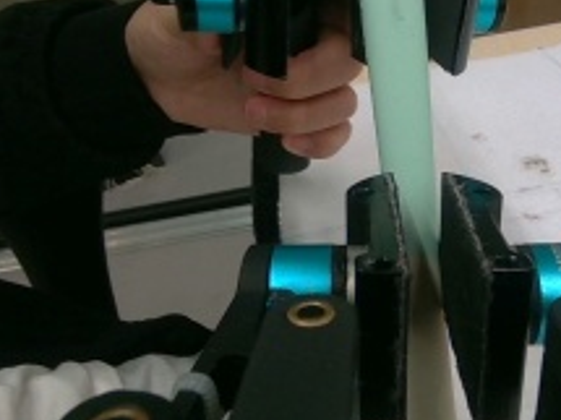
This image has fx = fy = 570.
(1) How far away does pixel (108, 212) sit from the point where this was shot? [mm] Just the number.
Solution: 1549
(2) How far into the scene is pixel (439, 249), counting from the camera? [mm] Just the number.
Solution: 101
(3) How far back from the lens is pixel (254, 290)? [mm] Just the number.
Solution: 85
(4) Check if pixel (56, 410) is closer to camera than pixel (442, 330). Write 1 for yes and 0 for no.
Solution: 0
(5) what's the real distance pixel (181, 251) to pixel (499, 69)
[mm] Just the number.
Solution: 1046
